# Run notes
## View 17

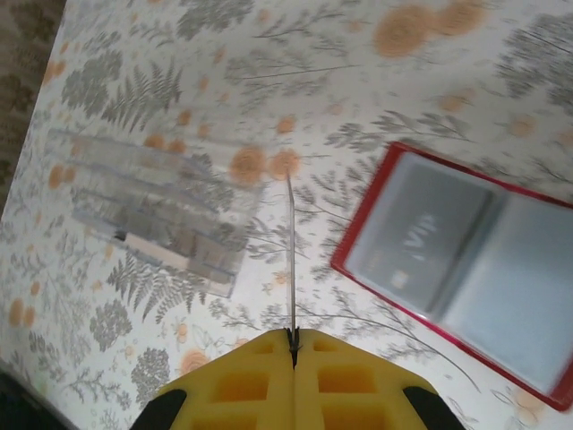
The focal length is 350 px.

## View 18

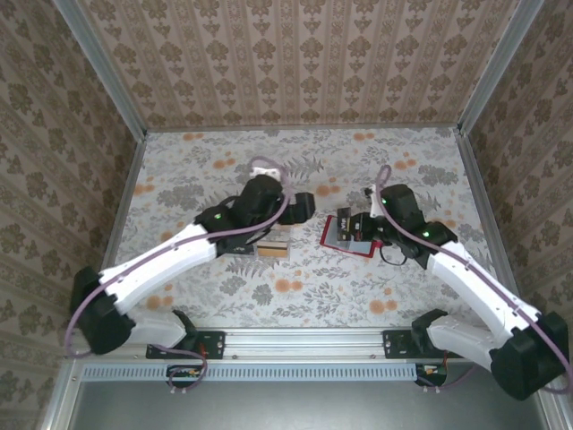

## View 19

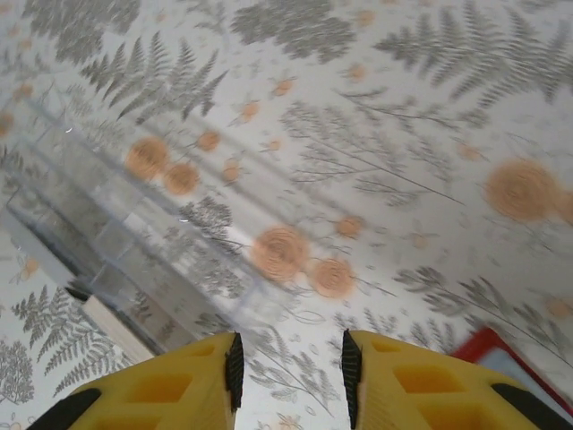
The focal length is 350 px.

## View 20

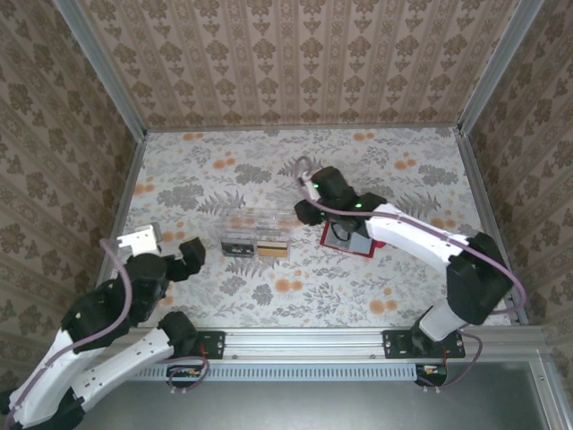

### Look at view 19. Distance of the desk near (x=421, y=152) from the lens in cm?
25.9

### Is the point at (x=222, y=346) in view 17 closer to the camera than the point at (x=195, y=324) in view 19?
No.

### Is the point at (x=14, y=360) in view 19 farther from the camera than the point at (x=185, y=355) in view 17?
No.

